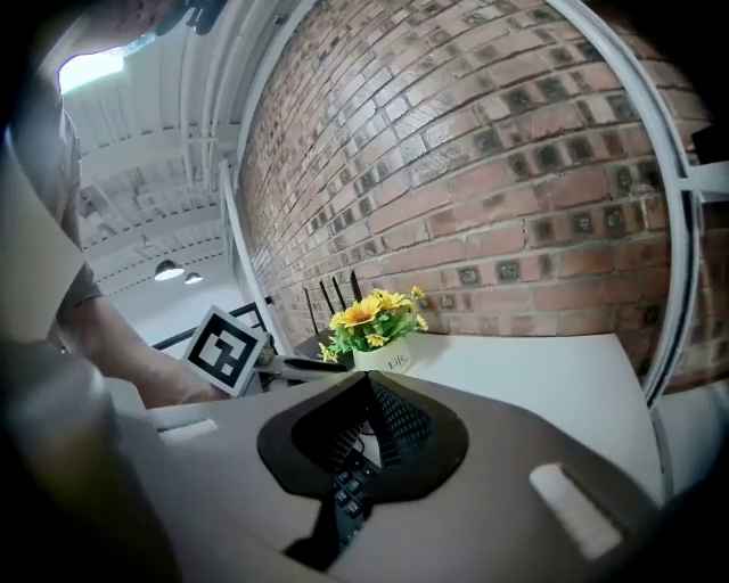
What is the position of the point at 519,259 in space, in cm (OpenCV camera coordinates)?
(28.1, -5.4, 25.5)

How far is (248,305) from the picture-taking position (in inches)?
60.91

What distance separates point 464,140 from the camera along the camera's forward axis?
24.3cm

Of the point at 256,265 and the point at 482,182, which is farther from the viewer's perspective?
the point at 256,265

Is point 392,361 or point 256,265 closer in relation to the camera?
point 392,361

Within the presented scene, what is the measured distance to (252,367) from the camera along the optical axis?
0.132 metres

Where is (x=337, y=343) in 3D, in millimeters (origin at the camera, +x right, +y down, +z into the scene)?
(-63, 115, 345)

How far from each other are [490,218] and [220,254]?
19.653ft

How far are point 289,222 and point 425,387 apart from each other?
3.149 feet

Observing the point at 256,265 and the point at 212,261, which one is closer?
the point at 256,265

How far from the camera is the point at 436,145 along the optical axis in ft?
0.921

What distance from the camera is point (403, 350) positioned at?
1.123 ft

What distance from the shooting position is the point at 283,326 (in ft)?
5.750

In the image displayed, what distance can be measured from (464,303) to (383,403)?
0.349 metres

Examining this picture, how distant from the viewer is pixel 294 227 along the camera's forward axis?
0.806m

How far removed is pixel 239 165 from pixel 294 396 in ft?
7.342

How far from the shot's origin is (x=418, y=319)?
32.6 cm
